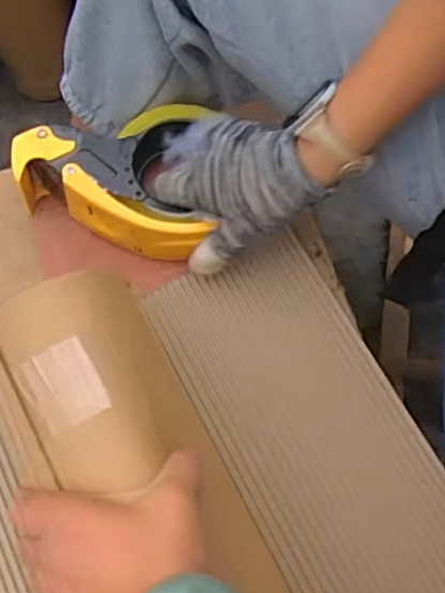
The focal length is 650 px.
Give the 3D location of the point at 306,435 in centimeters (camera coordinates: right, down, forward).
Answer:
(5.8, 9.6, 48.1)

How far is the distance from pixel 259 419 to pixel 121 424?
0.158 meters

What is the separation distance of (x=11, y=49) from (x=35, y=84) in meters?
0.070

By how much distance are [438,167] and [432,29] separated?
0.104 metres

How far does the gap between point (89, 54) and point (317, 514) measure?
1.223 ft

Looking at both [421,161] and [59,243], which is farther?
[59,243]

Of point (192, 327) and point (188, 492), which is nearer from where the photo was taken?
point (188, 492)

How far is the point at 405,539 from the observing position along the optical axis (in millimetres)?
464

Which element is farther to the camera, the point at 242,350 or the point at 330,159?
the point at 242,350

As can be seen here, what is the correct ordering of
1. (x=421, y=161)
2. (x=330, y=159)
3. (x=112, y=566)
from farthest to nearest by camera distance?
1. (x=421, y=161)
2. (x=330, y=159)
3. (x=112, y=566)

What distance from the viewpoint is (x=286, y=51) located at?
41.4 centimetres

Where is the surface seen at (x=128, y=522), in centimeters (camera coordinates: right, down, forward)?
(-4.4, 10.3, 31.2)

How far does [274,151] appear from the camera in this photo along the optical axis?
0.420 meters

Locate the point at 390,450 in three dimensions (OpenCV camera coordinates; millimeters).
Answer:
(115, 105, 478)

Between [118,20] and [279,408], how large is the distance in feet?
0.997

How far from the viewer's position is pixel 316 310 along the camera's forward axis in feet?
1.624

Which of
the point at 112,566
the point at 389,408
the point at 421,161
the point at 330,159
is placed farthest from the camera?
the point at 389,408

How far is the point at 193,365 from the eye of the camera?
0.484 m

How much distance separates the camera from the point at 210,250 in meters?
0.453

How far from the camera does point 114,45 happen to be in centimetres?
46.7

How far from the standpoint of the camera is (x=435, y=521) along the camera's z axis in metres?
0.467

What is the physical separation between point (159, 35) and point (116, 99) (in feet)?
0.278

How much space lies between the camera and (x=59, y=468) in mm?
341
